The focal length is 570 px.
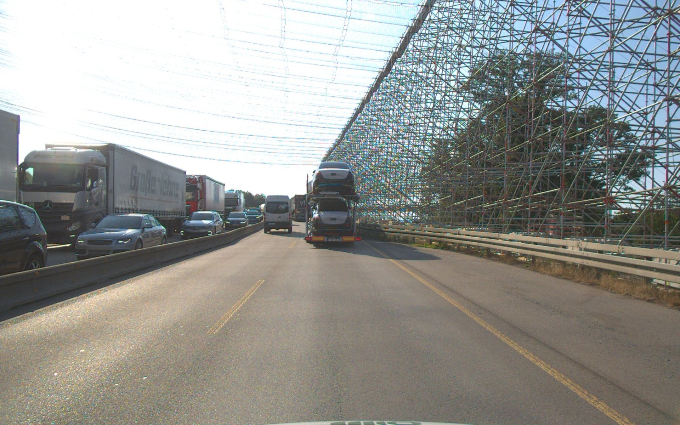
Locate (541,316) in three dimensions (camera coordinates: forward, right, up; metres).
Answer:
(8.72, 2.99, -1.56)

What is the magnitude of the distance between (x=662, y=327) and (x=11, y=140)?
15.8 meters

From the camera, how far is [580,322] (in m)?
8.21

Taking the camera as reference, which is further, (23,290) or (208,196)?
(208,196)

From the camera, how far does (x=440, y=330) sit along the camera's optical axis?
7.51m

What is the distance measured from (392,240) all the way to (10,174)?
19950 mm

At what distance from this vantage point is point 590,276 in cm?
1338

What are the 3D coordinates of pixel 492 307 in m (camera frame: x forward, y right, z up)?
(9.49, 2.44, -1.55)

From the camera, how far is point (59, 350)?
6.27m

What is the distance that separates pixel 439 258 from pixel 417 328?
39.4ft

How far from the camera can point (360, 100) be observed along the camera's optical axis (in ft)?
258

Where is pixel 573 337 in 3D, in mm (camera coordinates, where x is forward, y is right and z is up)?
(7179, 2868, -1538)

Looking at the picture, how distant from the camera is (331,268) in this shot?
15.9 metres

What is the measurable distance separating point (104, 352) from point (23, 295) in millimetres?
3910

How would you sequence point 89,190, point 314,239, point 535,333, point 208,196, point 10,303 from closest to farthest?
point 535,333, point 10,303, point 89,190, point 314,239, point 208,196

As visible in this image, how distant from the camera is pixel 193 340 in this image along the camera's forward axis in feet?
22.7

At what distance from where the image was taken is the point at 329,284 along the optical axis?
12.3 meters

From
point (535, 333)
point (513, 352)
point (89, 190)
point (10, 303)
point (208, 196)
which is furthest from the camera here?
point (208, 196)

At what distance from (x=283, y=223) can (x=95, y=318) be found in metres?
31.7

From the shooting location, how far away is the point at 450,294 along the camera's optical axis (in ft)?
36.0

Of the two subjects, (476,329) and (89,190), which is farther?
(89,190)

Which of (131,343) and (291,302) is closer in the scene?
(131,343)

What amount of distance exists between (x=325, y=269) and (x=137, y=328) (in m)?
8.52
